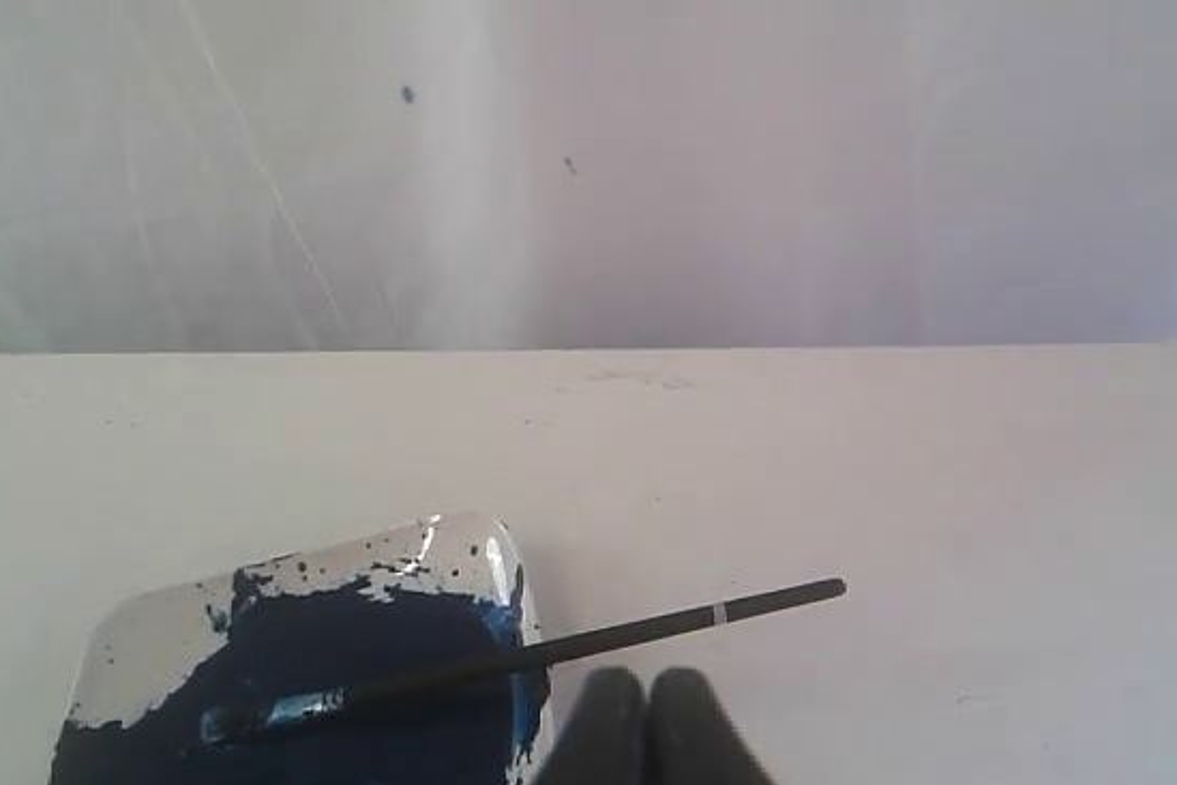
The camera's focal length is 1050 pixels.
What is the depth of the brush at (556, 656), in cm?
52.3
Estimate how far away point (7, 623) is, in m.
0.628
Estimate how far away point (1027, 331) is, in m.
0.706
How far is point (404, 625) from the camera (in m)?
0.555
